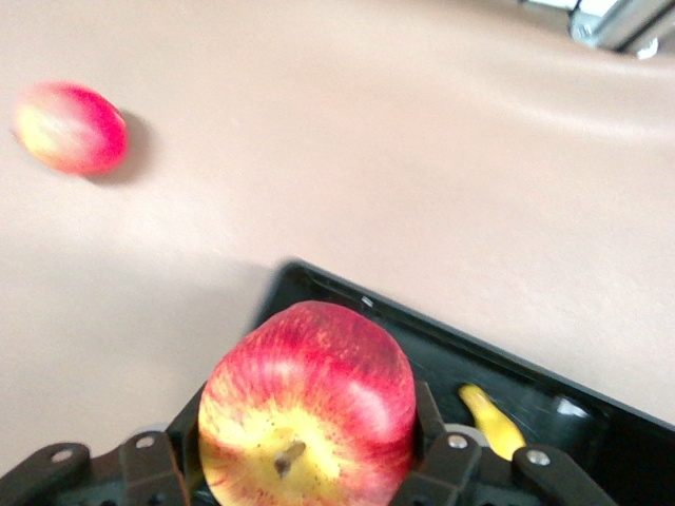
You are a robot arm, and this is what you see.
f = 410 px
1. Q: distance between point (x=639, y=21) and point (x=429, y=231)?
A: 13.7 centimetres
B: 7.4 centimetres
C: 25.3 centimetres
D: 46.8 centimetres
C: 25.3 centimetres
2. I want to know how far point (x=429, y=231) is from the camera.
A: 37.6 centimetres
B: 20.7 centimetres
A: 37.6 centimetres
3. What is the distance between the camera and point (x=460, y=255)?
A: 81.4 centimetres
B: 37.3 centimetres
B: 37.3 centimetres
